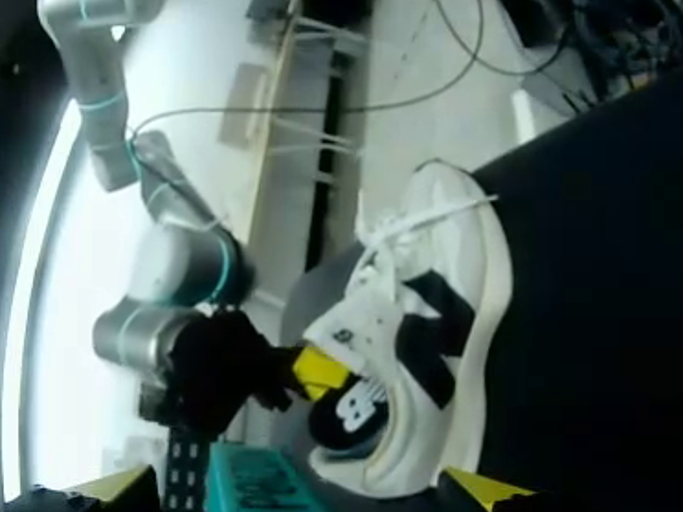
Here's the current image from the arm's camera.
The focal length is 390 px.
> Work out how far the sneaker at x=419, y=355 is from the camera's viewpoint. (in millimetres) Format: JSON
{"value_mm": 265}
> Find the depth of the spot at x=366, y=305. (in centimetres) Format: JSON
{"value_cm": 28.1}
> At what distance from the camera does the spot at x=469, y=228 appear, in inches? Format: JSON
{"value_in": 11.3}
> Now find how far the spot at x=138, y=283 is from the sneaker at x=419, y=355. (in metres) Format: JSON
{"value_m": 0.369}
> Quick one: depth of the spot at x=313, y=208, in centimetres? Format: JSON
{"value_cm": 355.1}
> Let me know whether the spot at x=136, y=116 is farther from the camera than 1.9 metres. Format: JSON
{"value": true}
